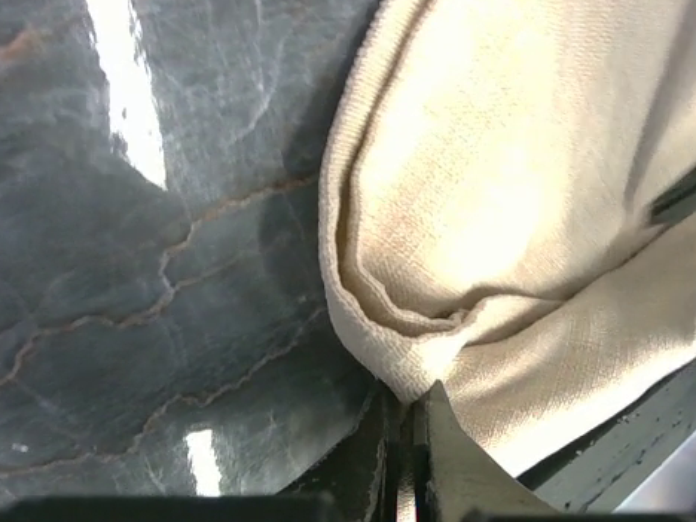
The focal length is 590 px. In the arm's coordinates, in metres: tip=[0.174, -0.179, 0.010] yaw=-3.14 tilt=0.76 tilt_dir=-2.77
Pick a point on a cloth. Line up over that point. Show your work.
Cloth: at (528, 100)
Where the gripper would land: (392, 378)
Offset right in the image ~ 0.043 m
Offset up in the image ~ 0.064 m
Image right, in the arm's axes = (cos(yaw), sin(yaw)) = (cos(-3.14), sin(-3.14)) = (-1.000, -0.002)
Image up, in the arm's axes = (-sin(yaw), cos(yaw)) = (0.002, -1.000)
Move = offset right * image right + offset up * image up = 0.043 * (-1.000, -0.002) + 0.064 * (0.002, -1.000) = (-0.043, -0.064) m
Target = tip + move = (0.174, -0.179) + (-0.043, -0.064) = (0.131, -0.243) m
Distance to move = sqrt((-0.043)**2 + (-0.064)**2) = 0.077 m
Lined up already (within 0.02 m)? 0.077 >= 0.02, so no
